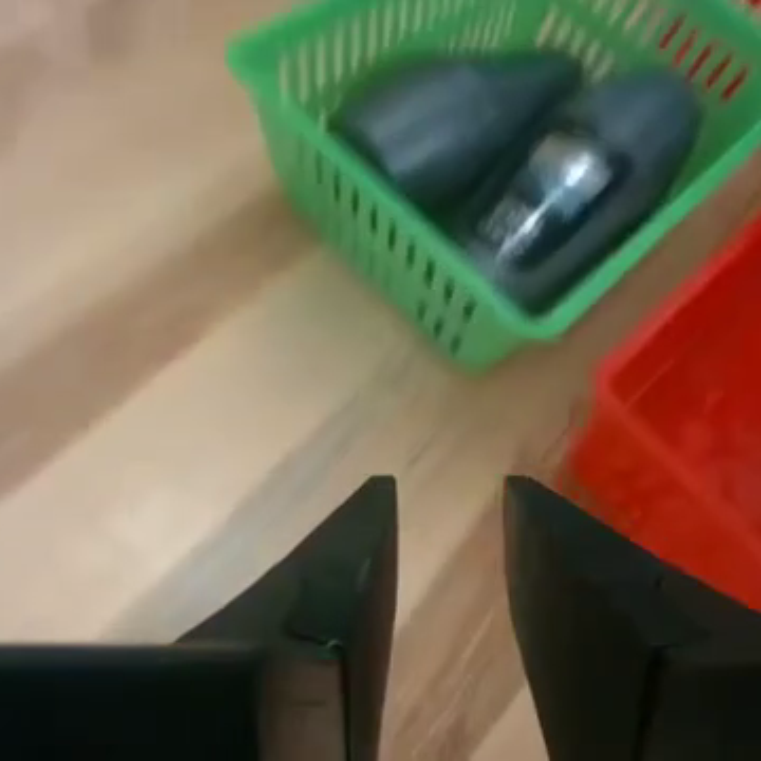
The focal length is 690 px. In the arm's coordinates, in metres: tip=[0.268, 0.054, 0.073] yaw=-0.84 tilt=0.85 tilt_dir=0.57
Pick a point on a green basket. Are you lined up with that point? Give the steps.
Green basket: at (297, 62)
Going straight down, the gripper lands at: (381, 603)
Gap right in the image ≈ -0.034 m
Gap up in the image ≈ 0.136 m
Image right, in the arm's axes = (cos(yaw), sin(yaw)) = (cos(-0.84), sin(-0.84)) = (0.667, -0.745)
Image up, in the arm's axes = (-sin(yaw), cos(yaw)) = (0.745, 0.667)
Move = gap right × image right + gap up × image up = -0.034 × (0.667, -0.745) + 0.136 × (0.745, 0.667) = (0.079, 0.116) m
Goal = tip + move = (0.268, 0.054) + (0.079, 0.116) = (0.347, 0.170) m
Length of the move = √(0.079² + 0.116²) = 0.140 m
Lined up (within 0.02 m)? 0.140 ≥ 0.02, so no
